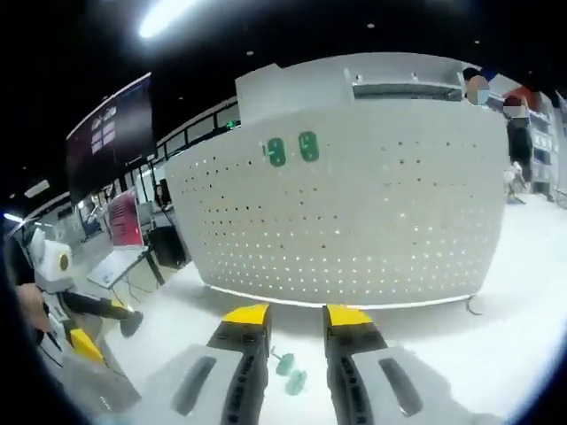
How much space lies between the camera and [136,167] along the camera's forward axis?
1.576 feet

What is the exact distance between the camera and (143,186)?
4478 mm

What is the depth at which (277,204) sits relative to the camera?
306mm

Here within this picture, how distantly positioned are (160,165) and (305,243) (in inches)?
238.02

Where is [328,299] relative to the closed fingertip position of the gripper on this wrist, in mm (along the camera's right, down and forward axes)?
(57, 112, 224)

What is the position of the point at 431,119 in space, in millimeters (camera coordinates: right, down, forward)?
(188, -135, 178)

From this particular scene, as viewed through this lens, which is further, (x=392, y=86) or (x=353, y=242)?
(x=392, y=86)

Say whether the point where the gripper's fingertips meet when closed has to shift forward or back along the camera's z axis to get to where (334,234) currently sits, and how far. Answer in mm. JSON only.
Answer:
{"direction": "forward", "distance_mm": 165}

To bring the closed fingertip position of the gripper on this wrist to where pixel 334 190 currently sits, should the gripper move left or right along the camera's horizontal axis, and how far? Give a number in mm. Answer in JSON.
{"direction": "right", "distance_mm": 47}

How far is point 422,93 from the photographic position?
5.386 feet

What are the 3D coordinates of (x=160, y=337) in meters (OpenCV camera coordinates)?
(-0.324, 0.291, 0.295)

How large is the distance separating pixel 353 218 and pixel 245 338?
0.239m

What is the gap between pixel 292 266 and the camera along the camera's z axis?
1.133 feet

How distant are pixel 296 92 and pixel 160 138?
424.3cm

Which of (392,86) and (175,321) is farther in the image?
(392,86)

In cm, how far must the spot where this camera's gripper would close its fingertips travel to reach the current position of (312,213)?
17.6

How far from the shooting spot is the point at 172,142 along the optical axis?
414.8 centimetres

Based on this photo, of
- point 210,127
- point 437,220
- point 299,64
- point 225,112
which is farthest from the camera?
point 210,127

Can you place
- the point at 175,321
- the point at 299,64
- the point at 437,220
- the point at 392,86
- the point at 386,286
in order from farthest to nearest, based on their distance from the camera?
1. the point at 299,64
2. the point at 392,86
3. the point at 175,321
4. the point at 386,286
5. the point at 437,220

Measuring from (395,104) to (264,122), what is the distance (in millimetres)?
194

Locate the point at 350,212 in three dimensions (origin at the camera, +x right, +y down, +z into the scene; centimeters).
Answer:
(8.3, -0.8, 27.0)

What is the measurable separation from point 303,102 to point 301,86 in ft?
0.906

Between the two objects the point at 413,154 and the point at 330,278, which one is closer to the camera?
the point at 413,154

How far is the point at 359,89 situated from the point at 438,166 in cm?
218.9

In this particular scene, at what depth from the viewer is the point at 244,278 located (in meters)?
0.410

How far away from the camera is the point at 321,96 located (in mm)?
2294

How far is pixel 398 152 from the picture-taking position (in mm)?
215
